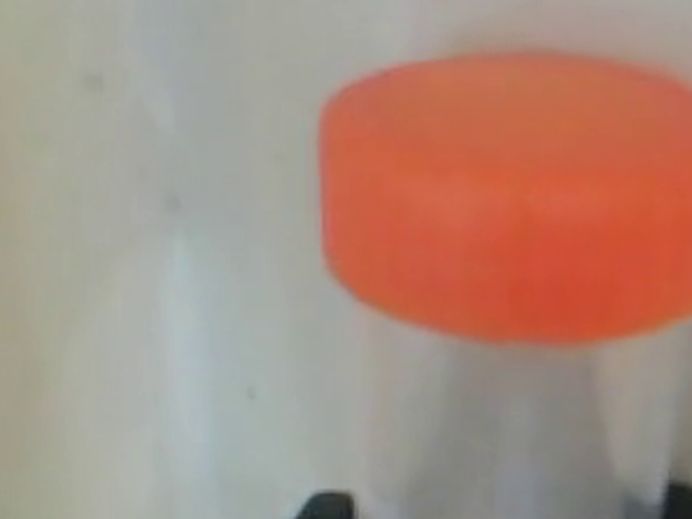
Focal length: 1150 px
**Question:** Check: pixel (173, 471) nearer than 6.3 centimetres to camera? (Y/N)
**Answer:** N

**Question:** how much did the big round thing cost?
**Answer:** Can't tell from a photo.

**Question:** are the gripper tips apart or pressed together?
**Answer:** They're apart, with a wide gap between them.

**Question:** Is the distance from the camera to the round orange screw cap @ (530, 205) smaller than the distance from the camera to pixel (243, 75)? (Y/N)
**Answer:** Y

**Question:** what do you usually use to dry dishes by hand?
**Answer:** A dish towel.

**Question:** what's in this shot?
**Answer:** A blurry close-up of a smooth, round orange-red piece against a pale, shiny background, with two dark tips at the bottom edge.

